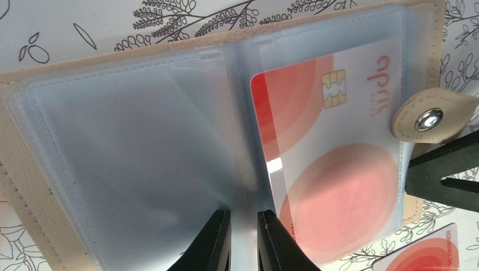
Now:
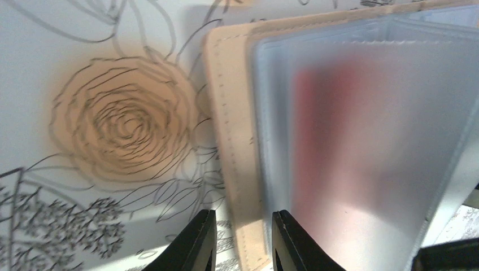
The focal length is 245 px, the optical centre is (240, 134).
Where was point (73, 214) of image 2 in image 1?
out of view
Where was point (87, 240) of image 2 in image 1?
out of view
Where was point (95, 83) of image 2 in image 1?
out of view
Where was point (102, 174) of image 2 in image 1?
out of view
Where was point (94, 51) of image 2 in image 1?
out of view
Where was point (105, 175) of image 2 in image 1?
out of view
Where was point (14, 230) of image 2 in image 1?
out of view
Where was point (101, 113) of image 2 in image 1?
out of view
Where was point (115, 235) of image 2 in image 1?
out of view
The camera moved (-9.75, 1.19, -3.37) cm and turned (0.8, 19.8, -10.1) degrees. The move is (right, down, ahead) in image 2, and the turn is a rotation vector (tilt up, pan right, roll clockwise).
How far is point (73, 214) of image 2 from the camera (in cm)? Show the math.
Match in image 1: out of view, so can't triangulate
Estimated depth: about 7.2 cm
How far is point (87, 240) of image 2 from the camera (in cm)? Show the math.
Match in image 1: out of view, so can't triangulate
Estimated depth: about 7.7 cm
